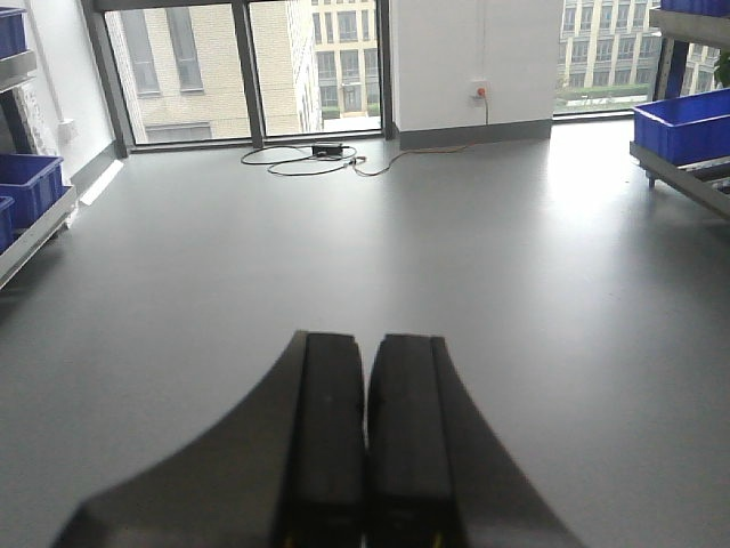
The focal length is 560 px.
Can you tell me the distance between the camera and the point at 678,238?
2017 millimetres

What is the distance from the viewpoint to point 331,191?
2.725 m

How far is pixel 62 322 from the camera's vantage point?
6.008ft

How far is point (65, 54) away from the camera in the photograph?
9.632 ft

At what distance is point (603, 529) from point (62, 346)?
151.0cm

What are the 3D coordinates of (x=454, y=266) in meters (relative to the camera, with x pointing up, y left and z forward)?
(-0.062, -0.359, 1.965)

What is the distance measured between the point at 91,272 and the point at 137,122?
166.8cm

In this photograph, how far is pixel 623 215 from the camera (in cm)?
222.8

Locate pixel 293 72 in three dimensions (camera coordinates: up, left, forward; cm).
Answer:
(106.3, 35.1, 339.5)

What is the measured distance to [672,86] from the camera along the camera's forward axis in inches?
92.02

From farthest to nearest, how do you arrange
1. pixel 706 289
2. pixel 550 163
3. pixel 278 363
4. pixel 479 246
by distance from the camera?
pixel 550 163 > pixel 479 246 > pixel 706 289 > pixel 278 363

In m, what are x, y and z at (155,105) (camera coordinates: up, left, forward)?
(0.885, 1.211, 3.487)

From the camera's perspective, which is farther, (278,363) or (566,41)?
(566,41)

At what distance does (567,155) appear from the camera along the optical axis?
9.546ft

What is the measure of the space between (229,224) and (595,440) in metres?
1.703

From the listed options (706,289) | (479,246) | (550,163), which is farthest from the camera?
(550,163)

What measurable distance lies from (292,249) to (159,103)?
1.845m

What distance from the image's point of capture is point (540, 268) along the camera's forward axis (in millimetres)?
1910

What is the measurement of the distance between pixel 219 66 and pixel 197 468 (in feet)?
11.747

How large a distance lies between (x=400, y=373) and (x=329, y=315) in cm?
165.2

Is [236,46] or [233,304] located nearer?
[233,304]

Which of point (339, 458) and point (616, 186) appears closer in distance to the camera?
point (339, 458)

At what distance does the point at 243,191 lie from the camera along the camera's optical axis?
281.8cm
